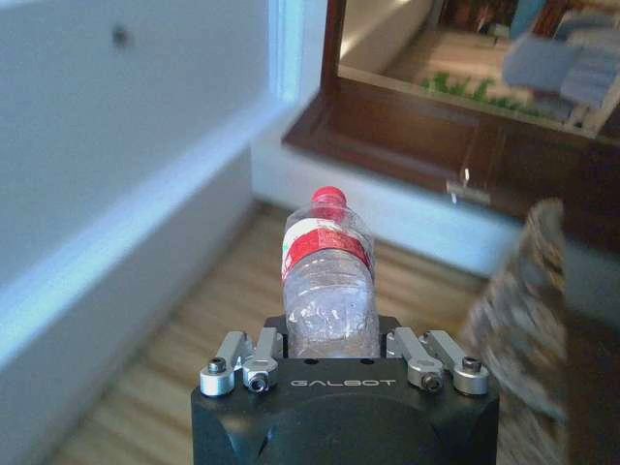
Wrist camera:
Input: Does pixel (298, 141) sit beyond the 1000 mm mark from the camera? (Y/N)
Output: Y
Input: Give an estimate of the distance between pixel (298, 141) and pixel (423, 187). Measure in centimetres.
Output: 68.0 cm
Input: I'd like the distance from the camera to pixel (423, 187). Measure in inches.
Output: 73.5 in
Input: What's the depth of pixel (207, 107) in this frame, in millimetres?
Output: 1928 mm
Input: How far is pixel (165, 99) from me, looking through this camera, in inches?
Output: 64.5 in
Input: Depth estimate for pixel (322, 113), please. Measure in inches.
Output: 82.3 in
